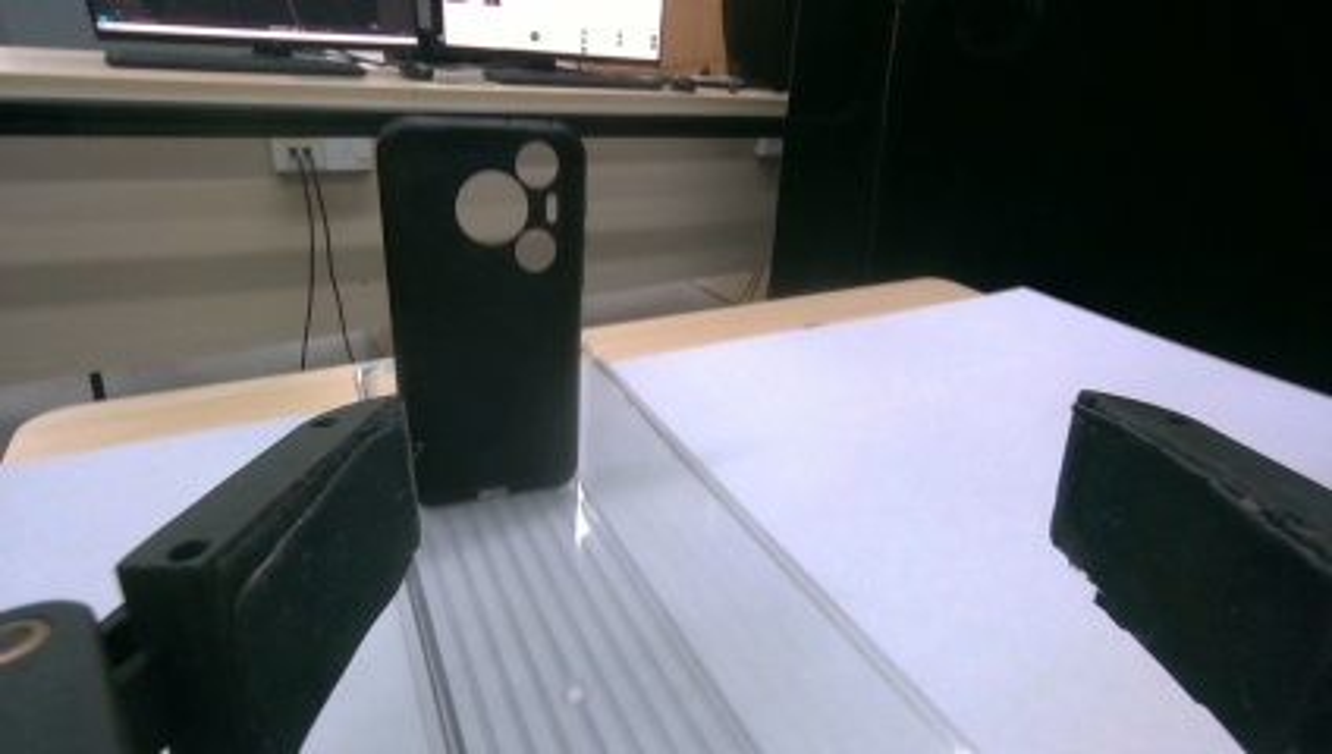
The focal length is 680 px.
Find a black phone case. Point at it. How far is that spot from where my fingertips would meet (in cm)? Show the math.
Where the fingertips would meet: at (725, 421), depth ≈ 11.4 cm
Black phone case: at (482, 303), depth ≈ 28.2 cm
Ahead = object depth − fingertip depth = 28.2 − 11.4 = 16.8 cm
Right of the fingertips ≈ -8.6 cm
Down from the fingertips ≈ -3.8 cm
Straight-line distance = √(ahead² + right² + down²) = √(16.8² + (-8.6)² + (-3.8)²) = 19.3 cm
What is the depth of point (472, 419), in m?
0.30
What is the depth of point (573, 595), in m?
0.27
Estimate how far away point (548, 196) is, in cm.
27.9
